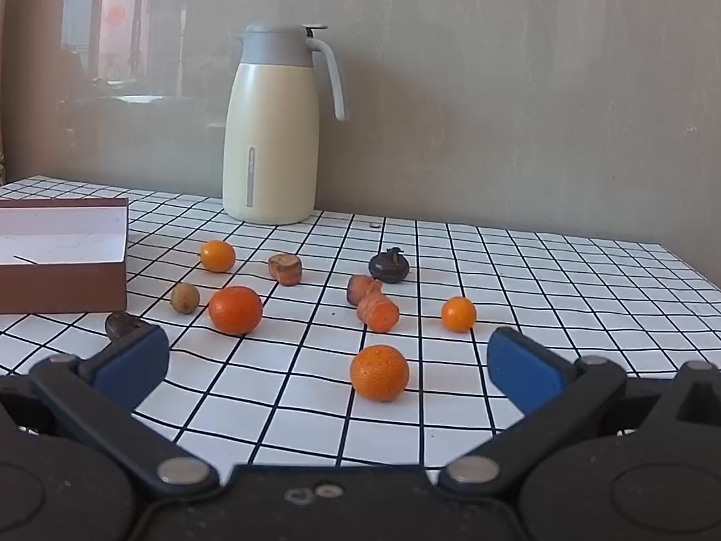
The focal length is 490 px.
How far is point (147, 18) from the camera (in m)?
0.77
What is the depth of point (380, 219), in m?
0.75
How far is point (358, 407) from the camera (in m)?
0.31
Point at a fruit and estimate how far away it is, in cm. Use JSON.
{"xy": [376, 371], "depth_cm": 31.0}
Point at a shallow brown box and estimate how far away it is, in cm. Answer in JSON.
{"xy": [35, 273], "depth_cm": 36.6}
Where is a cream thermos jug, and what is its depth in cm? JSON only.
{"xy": [274, 106], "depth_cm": 64.1}
